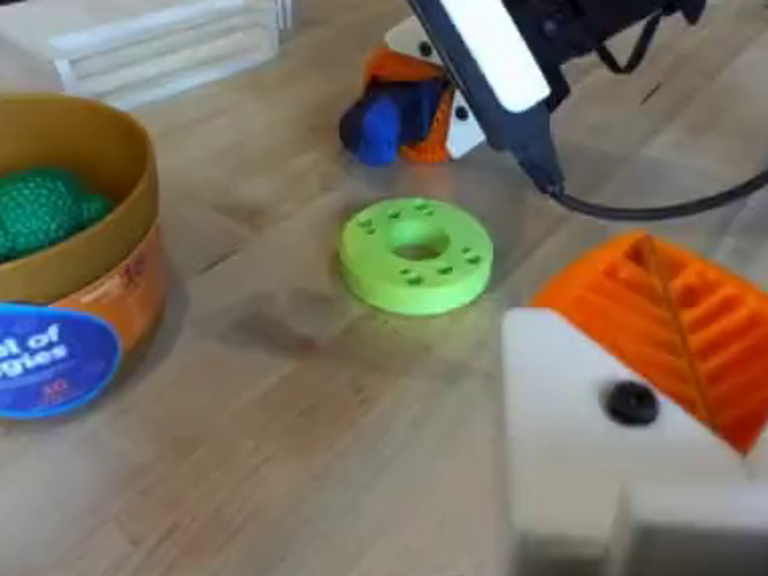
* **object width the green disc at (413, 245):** 85 mm
